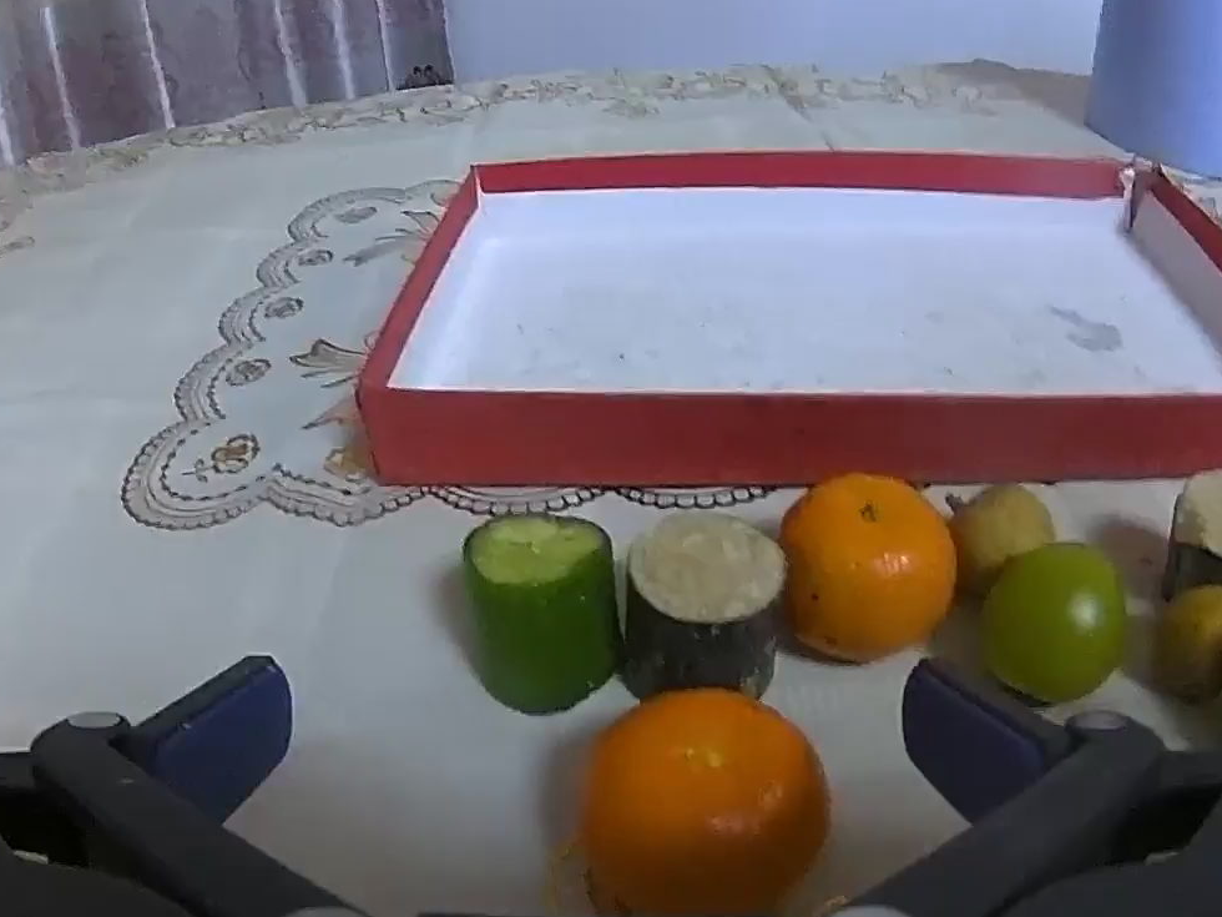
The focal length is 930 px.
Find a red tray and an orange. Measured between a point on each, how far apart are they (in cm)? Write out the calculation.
Red tray: pixel (725, 321), depth ≈ 34.0 cm
Orange: pixel (870, 557), depth ≈ 19.6 cm
Gap in the image plane ≈ 7.0 cm
Depth gap = 34.0 - 19.6 = 14.4 cm
Straight-line distance = √(gap in the image plane² + depth gap²) = √(7.0² + 14.4²) = 16.0 cm
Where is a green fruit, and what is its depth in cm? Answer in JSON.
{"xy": [1050, 619], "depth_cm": 18.1}
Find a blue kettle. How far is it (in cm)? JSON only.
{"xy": [1202, 79], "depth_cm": 46.2}
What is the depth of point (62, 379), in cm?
34.6
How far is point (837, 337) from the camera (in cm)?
32.9
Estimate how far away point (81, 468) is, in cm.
29.4
